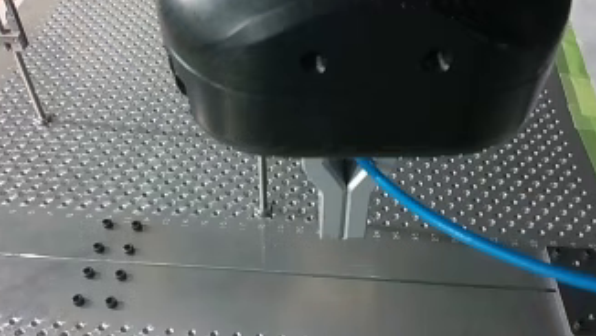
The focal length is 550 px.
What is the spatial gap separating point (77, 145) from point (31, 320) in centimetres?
23.0

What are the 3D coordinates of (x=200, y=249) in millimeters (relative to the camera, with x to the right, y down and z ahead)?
(-98, 82, 553)

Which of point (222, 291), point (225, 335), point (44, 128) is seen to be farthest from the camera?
point (44, 128)

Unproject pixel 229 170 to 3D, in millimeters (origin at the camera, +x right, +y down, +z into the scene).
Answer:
(-78, 3, 632)

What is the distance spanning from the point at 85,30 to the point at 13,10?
0.840 feet

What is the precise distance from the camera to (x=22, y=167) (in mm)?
626

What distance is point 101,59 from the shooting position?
0.78 m

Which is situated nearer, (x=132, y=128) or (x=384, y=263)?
(x=384, y=263)

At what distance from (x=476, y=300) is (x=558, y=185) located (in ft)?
0.64

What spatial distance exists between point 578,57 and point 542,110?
152 millimetres

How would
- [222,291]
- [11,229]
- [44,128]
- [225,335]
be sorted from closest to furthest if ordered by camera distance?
[225,335], [222,291], [11,229], [44,128]

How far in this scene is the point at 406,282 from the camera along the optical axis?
53.4 cm

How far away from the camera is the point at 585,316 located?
0.51 metres

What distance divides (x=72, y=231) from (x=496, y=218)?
442 mm

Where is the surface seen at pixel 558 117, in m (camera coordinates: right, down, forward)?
(0.331, -0.064, 0.714)

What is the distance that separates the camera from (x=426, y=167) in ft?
2.11

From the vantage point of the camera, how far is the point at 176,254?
1.800ft

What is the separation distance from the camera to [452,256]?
1.821 feet

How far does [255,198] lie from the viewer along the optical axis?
60.4 cm

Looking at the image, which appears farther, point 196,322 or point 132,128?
point 132,128

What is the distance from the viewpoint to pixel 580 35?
33.72 inches

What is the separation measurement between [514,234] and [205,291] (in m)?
0.32

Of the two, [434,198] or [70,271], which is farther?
[434,198]
